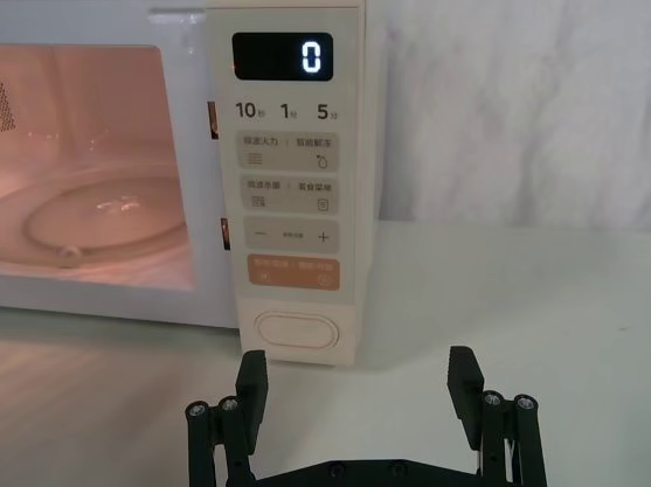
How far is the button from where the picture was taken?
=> 31.0 cm.
